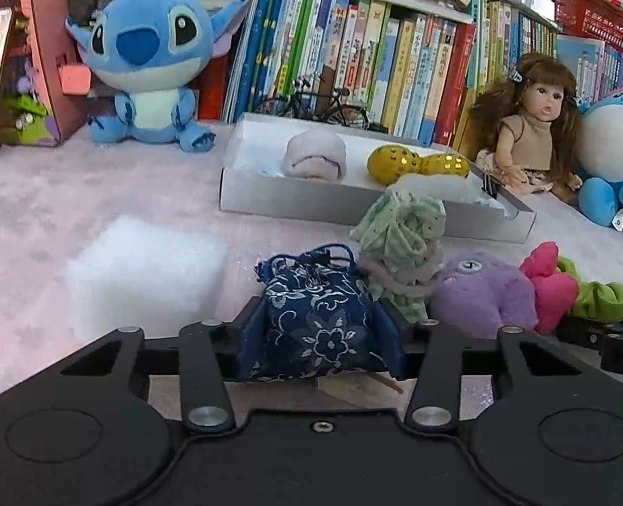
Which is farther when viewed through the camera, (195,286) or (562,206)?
(562,206)

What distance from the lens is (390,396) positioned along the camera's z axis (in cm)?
16.4

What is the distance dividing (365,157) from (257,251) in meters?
0.283

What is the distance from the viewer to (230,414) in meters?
0.064

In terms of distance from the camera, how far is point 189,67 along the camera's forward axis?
1.182ft

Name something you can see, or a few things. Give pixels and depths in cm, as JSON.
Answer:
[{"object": "white foam block", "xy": [146, 270], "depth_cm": 21.6}, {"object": "pink soft toy", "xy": [549, 285], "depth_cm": 21.6}, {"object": "navy floral pouch", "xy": [317, 316], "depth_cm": 13.8}, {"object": "Stitch plush", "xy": [151, 66], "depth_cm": 33.1}, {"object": "purple plush", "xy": [483, 295], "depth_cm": 20.7}, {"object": "green gingham cloth doll", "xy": [401, 244], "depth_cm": 17.2}]

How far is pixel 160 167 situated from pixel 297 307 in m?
0.271

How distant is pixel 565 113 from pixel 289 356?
58.7 centimetres

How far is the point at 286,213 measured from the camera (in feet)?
0.991

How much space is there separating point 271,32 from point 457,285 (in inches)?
17.03

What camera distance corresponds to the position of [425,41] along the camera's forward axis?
0.519 m

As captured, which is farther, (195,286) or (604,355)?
(195,286)

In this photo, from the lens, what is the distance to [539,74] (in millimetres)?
441

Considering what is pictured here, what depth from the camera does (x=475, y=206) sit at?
0.314m

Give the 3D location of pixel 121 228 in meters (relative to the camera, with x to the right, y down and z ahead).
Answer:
(-0.134, -0.015, 0.245)

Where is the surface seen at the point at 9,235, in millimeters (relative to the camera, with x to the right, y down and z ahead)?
(-211, -5, 205)

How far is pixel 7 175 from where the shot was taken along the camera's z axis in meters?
0.272

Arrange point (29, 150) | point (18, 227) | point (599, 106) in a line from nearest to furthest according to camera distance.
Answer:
point (18, 227)
point (29, 150)
point (599, 106)
